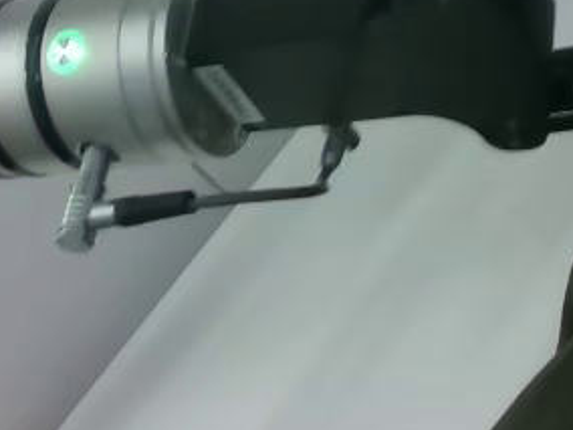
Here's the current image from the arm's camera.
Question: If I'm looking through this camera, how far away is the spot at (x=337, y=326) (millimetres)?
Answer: The spot at (x=337, y=326) has a depth from the camera of 630 mm.

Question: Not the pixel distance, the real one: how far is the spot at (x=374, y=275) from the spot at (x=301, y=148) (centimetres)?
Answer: The distance separating the spot at (x=374, y=275) and the spot at (x=301, y=148) is roughly 27.9 cm.

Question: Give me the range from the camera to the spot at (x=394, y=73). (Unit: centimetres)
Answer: In this image, the depth of the spot at (x=394, y=73) is roughly 34.3 cm.

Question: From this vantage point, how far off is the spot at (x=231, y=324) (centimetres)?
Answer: The range from the camera to the spot at (x=231, y=324) is 75.5 cm.

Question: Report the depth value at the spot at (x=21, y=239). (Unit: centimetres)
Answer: Looking through the camera, the spot at (x=21, y=239) is about 94.2 cm away.

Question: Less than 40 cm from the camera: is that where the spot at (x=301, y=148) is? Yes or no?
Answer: No.

